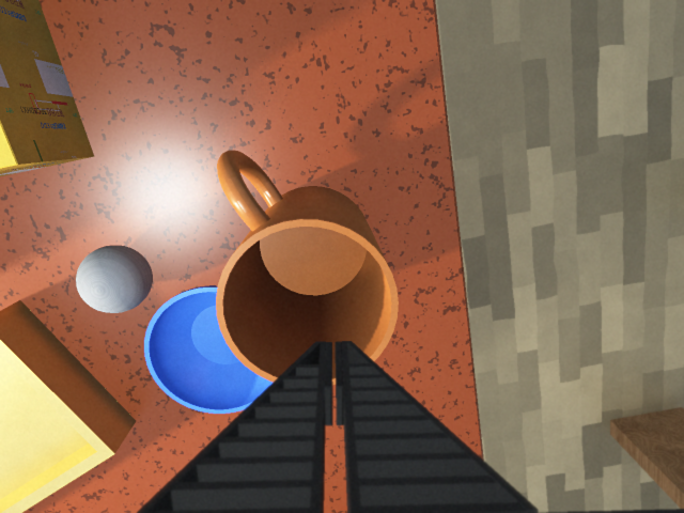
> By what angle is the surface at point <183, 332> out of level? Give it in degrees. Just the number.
38
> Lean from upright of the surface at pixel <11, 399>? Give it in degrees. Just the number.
90
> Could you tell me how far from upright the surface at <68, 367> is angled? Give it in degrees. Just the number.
0
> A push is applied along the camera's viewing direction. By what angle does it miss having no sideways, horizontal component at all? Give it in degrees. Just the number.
16
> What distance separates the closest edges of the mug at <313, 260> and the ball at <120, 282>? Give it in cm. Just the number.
6.5
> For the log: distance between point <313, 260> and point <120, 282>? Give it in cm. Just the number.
11.8
